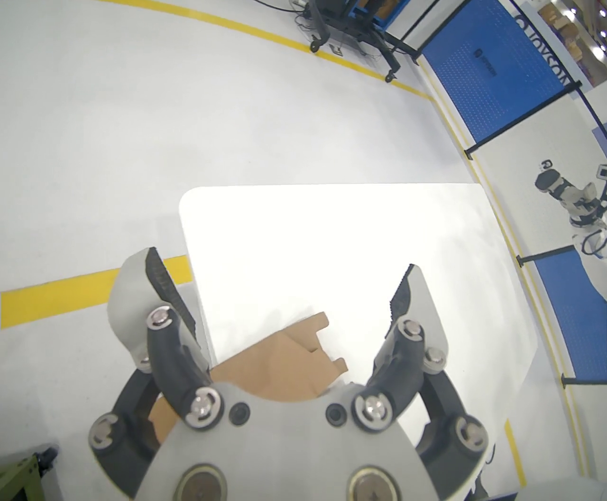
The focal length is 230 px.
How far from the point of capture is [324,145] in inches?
55.30

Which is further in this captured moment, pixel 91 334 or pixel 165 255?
pixel 165 255

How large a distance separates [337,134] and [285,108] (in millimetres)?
401

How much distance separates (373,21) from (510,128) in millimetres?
1896

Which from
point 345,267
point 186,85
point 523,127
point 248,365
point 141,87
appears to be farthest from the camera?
point 523,127

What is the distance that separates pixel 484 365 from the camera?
19.08 inches

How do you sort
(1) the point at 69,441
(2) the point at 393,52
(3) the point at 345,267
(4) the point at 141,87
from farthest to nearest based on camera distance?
(2) the point at 393,52, (4) the point at 141,87, (1) the point at 69,441, (3) the point at 345,267

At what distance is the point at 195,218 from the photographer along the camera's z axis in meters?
0.250

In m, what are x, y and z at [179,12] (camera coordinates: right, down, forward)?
(-0.641, -1.395, 1.188)

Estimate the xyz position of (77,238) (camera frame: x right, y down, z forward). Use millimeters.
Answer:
(-675, -51, 684)

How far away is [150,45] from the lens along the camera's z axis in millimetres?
1031

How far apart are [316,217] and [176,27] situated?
1583 mm

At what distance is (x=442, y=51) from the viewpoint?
2688mm

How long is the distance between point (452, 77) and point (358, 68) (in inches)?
65.50

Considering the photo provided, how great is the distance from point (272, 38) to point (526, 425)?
3526 millimetres

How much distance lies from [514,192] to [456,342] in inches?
122.48

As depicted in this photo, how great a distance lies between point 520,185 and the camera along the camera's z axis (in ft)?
7.767

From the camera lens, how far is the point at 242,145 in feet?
3.611

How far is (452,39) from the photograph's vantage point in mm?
2552

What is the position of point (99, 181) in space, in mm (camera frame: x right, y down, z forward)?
(-668, -254, 761)

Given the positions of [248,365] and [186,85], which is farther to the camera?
[186,85]

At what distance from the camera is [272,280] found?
27.4 centimetres
